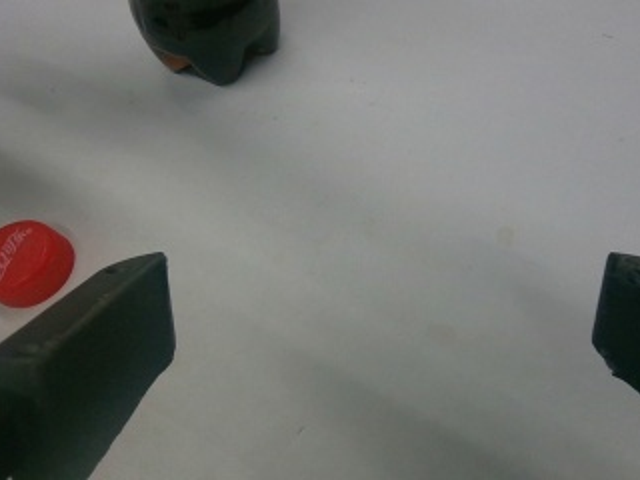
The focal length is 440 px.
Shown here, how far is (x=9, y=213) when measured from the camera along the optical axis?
0.586 ft

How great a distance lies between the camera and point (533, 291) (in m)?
0.14

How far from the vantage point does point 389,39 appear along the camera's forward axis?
0.20 meters

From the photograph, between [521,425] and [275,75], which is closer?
[521,425]

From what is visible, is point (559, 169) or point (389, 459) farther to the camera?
point (559, 169)

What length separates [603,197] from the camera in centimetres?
14.9

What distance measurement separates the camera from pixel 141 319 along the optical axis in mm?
72

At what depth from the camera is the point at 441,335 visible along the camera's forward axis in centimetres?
13.3

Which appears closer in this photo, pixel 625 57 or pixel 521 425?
pixel 521 425

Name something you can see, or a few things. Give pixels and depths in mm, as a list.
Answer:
- cap [21,263]: 153 mm

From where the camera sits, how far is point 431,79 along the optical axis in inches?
7.36

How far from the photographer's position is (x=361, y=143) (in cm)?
17.4

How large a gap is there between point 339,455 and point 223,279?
68 millimetres

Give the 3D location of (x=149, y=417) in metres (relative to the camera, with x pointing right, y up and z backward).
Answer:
(-0.051, -0.053, -0.132)

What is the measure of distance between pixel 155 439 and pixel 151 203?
86mm

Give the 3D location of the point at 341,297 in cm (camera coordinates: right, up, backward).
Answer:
(0.7, -1.9, -14.3)

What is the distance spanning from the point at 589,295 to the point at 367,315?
0.07m

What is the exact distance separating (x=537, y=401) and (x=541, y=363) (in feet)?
0.04
